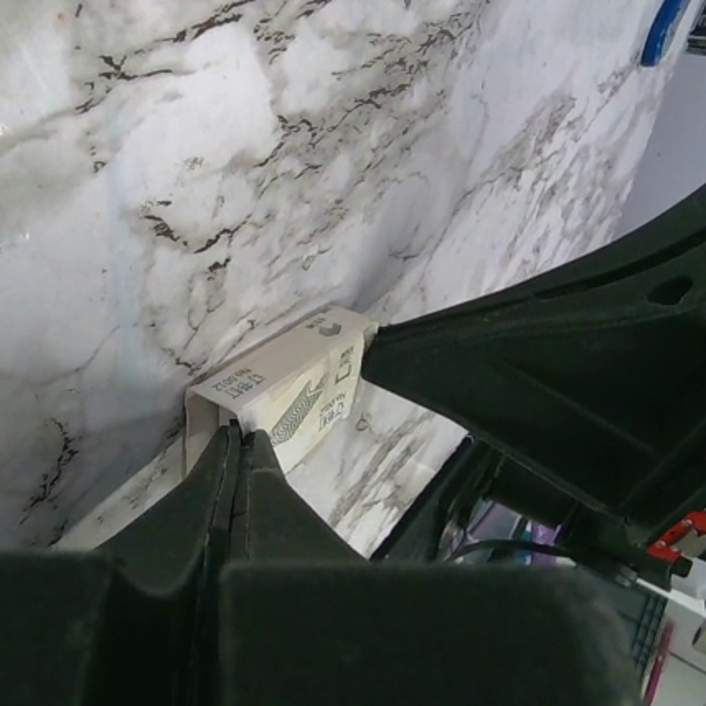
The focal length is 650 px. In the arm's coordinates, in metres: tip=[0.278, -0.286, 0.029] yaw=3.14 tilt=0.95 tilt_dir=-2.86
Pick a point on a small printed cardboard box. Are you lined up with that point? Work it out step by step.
Small printed cardboard box: pixel (289, 386)
Where the gripper would land if lowered vertically: (196, 417)
Gap right in the image ≈ 0.017 m
Gap up in the image ≈ 0.005 m
Image right, in the arm's axes = (cos(yaw), sin(yaw)) = (cos(3.14), sin(3.14)) = (-1.000, 0.002)
Image up, in the arm's axes = (-sin(yaw), cos(yaw)) = (-0.002, -1.000)
Move = gap right * image right + gap up * image up = 0.017 * (-1.000, 0.002) + 0.005 * (-0.002, -1.000) = (-0.017, -0.005) m
Target = tip + move = (0.278, -0.286) + (-0.017, -0.005) = (0.261, -0.291) m
Distance to move = sqrt((-0.017)^2 + (-0.005)^2) = 0.018 m
Lined up (within 0.02 m)? 0.018 < 0.02, so yes
